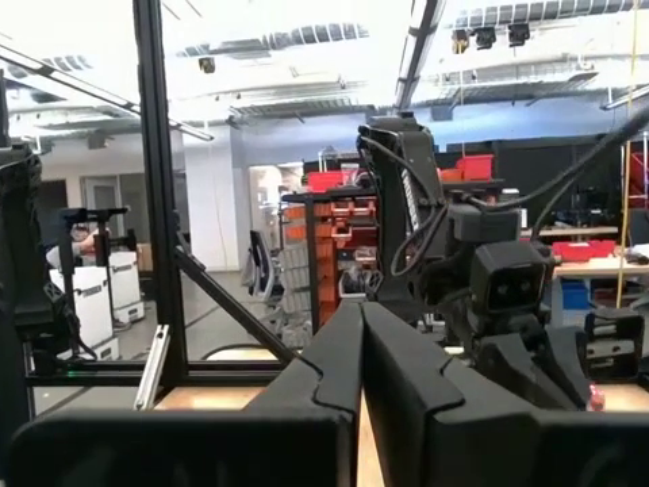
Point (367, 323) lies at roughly 0.09 m from the camera.
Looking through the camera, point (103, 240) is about 3.40 m away.
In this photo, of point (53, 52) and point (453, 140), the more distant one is point (453, 140).
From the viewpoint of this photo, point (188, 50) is 3.95 m away.
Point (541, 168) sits 4.28 m from the camera.
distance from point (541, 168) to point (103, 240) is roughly 4.02 m
